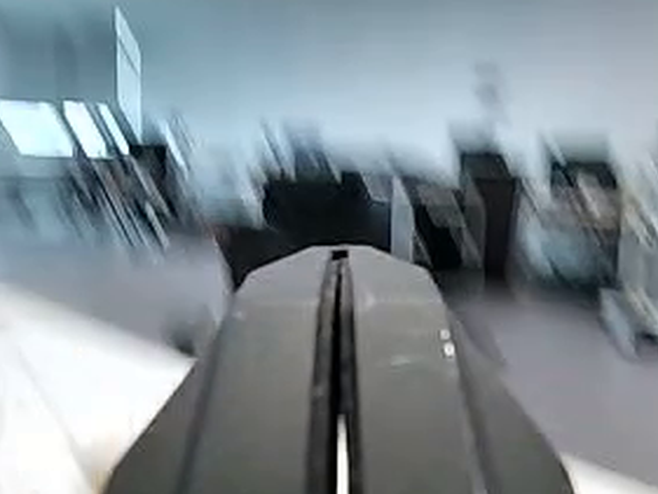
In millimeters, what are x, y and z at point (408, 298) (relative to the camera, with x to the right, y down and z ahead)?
(9, 6, 81)

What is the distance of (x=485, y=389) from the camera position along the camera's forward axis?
0.070 meters

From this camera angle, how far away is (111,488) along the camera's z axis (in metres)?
0.064

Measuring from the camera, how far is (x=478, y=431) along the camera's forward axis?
65 millimetres

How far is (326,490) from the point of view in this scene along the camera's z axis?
2.41 inches

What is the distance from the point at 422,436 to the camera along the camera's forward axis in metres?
0.064

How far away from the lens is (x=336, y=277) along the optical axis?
0.086 m

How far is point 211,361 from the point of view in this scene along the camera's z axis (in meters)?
0.072

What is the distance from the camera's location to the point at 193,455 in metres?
0.063

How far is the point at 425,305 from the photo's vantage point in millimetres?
80
